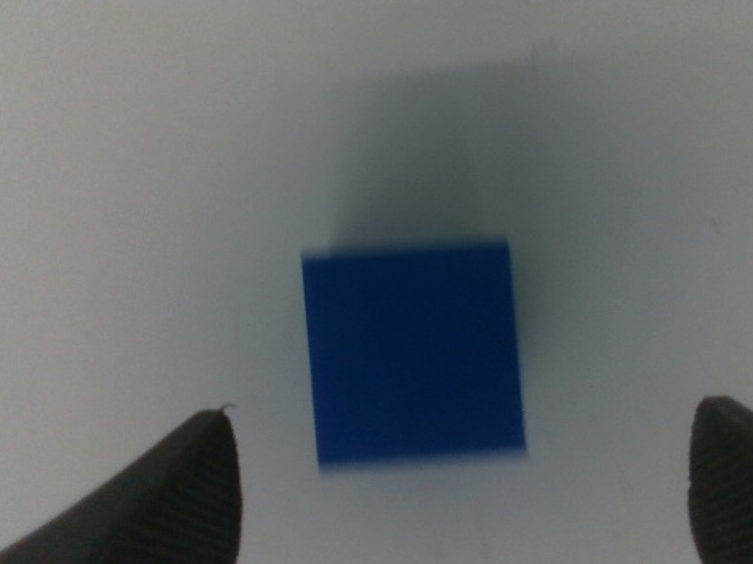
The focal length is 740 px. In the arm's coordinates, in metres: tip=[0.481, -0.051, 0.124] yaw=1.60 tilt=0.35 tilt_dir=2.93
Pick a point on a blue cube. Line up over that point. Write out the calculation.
Blue cube: at (413, 355)
Spot straight below the gripper: (434, 391)
Error right in the picture: about -0.005 m
Error up in the picture: about 0.009 m
Picture right, in the arm's axes = (cos(yaw), sin(yaw)) = (cos(1.60), sin(1.60)) = (-0.029, 1.000)
Picture up, in the arm's axes = (-sin(yaw), cos(yaw)) = (-1.000, -0.029)
Move = error right * picture right + error up * picture up = -0.005 * (-0.029, 1.000) + 0.009 * (-1.000, -0.029) = (-0.009, -0.005) m
Goal = tip + move = (0.481, -0.051) + (-0.009, -0.005) = (0.472, -0.056) m
Distance to move = sqrt((-0.009)^2 + (-0.005)^2) = 0.010 m
Lined up before moving (within 0.02 m)? 0.010 < 0.02, so yes
